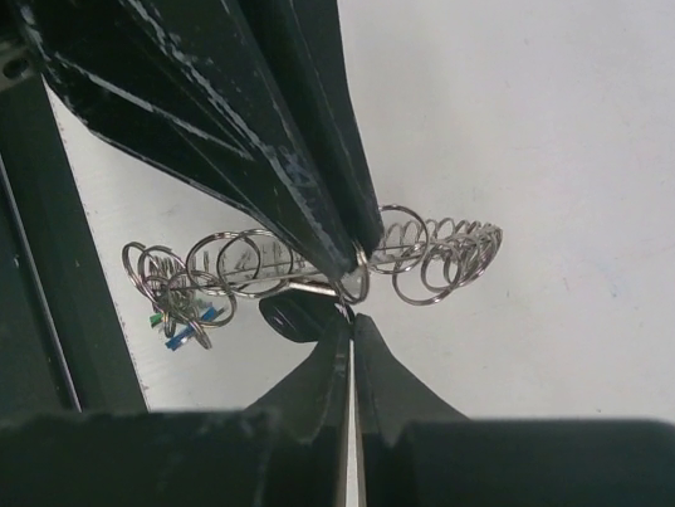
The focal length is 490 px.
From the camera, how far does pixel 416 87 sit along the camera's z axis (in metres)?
0.319

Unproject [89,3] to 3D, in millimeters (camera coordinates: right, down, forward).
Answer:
(-50, -51, 103)

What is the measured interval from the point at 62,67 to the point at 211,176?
0.038 metres

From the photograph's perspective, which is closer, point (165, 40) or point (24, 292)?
point (165, 40)

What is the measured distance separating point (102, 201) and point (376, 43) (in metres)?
0.194

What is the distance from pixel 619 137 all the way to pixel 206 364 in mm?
315

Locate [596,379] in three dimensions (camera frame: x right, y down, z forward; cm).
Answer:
(17.0, 8.3, 31.2)

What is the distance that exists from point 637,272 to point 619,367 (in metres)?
0.067

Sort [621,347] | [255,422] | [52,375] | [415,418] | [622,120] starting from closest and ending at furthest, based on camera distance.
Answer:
[255,422]
[415,418]
[52,375]
[621,347]
[622,120]

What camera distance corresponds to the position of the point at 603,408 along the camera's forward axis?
12.21 inches

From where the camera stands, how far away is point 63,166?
27.8cm

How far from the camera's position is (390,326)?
0.295 metres

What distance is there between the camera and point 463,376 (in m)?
0.298

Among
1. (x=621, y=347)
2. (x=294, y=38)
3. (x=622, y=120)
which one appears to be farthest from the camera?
(x=622, y=120)

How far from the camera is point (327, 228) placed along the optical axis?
0.378ft

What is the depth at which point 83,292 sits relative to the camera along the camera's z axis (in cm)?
27.0

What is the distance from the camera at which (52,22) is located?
0.100 meters

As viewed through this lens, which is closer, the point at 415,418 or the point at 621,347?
the point at 415,418

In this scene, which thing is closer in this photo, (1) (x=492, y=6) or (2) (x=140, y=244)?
(2) (x=140, y=244)

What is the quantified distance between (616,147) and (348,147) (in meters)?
0.299

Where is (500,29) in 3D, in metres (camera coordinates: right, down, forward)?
(0.113, -0.154, 0.336)

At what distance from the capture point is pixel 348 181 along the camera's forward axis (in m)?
0.121

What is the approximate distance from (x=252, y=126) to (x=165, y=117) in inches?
1.15
